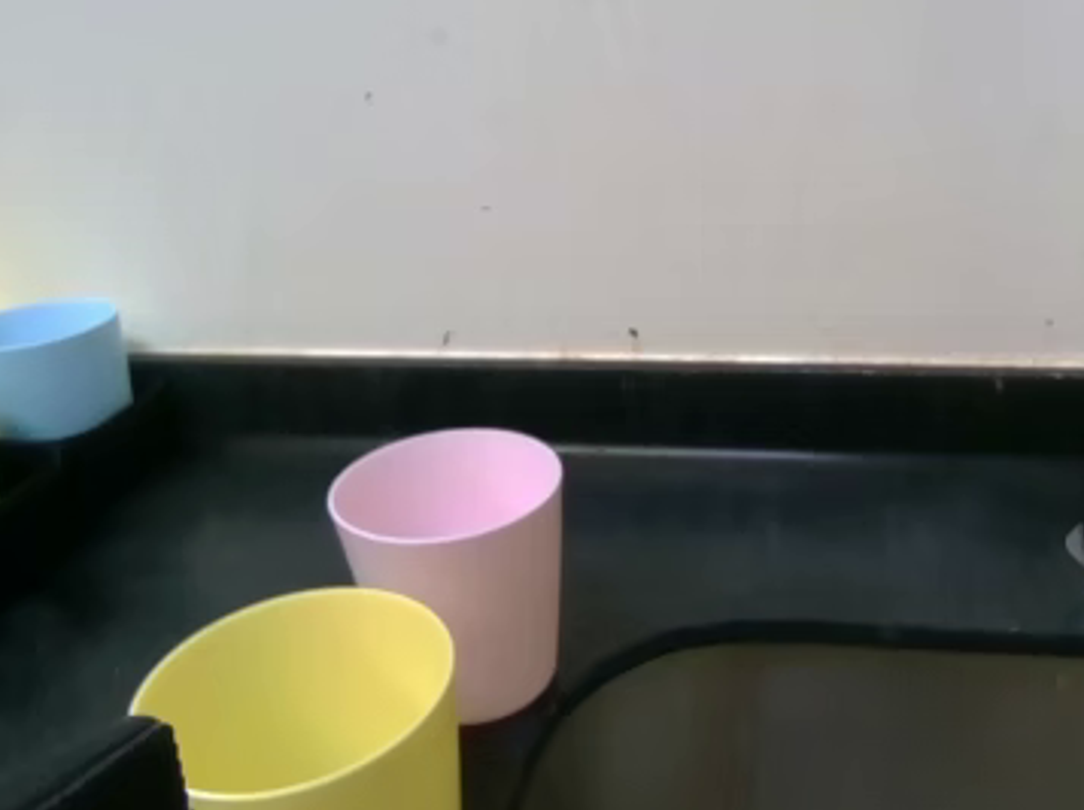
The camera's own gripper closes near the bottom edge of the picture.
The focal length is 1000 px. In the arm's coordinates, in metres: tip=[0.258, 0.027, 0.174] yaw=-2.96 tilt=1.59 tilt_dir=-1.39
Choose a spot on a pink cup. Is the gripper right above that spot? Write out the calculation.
Pink cup: at (447, 496)
Where the gripper would land: below the image
Error right in the image ≈ -0.088 m
Error up in the image ≈ 0.237 m
Image right, in the arm's axes = (cos(yaw), sin(yaw)) = (cos(-2.96), sin(-2.96)) = (-0.984, -0.181)
Image up, in the arm's axes = (-sin(yaw), cos(yaw)) = (0.181, -0.984)
Move = error right * image right + error up * image up = -0.088 * (-0.984, -0.181) + 0.237 * (0.181, -0.984) = (0.129, -0.217) m
Goal = tip + move = (0.258, 0.027) + (0.129, -0.217) = (0.387, -0.190) m
Length of the move = sqrt(0.129^2 + (-0.217)^2) = 0.252 m
Lined up (within 0.02 m)? 0.252 >= 0.02, so no
